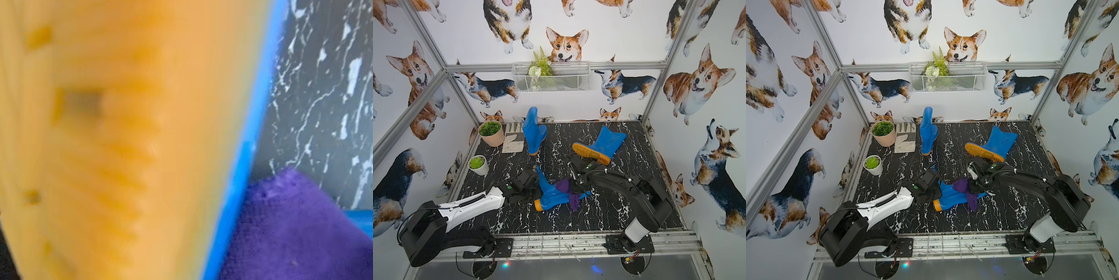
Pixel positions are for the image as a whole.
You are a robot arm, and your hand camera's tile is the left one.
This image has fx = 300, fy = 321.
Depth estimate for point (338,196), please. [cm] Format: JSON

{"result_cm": 22.0}

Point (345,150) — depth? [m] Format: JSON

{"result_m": 0.217}

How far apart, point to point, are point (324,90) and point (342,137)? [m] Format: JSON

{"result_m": 0.034}

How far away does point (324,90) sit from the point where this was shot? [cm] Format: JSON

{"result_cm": 19.7}

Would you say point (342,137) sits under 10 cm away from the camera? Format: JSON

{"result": false}

